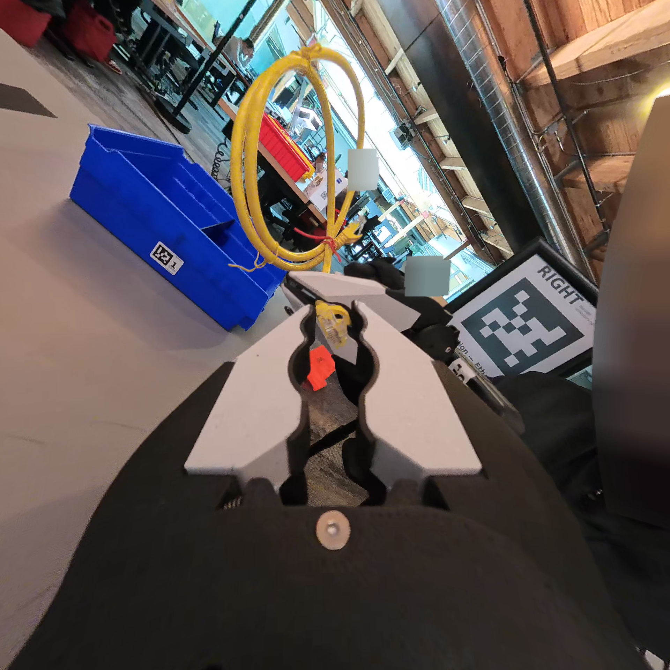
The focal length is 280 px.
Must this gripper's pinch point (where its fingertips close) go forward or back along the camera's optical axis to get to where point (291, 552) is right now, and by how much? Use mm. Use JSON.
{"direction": "back", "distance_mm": 105}

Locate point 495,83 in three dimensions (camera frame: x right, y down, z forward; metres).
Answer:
(1.654, -2.590, 2.900)

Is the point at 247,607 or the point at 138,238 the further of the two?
the point at 138,238

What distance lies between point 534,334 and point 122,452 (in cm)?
66.8

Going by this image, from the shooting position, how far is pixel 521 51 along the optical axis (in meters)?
3.035

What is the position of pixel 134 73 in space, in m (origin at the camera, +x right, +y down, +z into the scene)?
(-2.117, -2.770, 2.973)

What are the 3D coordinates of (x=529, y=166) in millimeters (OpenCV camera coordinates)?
(2281, -1970, 3296)

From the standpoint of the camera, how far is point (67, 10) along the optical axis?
207.1cm

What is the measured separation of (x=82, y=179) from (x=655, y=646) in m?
0.710

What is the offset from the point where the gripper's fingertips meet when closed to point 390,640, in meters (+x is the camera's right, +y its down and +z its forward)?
(0.007, 0.057, -0.114)

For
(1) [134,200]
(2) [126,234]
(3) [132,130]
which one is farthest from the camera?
(3) [132,130]

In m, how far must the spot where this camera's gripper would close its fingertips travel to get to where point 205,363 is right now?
0.295

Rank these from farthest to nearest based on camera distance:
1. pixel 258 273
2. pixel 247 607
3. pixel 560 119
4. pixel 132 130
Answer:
pixel 560 119, pixel 132 130, pixel 258 273, pixel 247 607

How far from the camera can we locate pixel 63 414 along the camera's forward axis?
0.231m

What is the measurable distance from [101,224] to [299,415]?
0.472 metres

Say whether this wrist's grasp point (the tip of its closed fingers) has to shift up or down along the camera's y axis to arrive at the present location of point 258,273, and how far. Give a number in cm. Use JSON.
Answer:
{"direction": "up", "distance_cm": 11.6}

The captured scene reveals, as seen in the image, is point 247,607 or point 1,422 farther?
point 1,422

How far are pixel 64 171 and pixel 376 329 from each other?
53.3 centimetres

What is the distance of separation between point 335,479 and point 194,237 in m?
1.525

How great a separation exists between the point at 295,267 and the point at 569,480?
38.2cm

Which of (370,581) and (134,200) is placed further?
(134,200)

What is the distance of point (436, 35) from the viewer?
10.281 feet

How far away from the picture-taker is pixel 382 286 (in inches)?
7.55

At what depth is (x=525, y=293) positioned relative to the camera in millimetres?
569

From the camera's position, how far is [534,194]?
11.492 feet

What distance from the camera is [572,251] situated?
152.87 inches

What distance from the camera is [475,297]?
0.613 meters
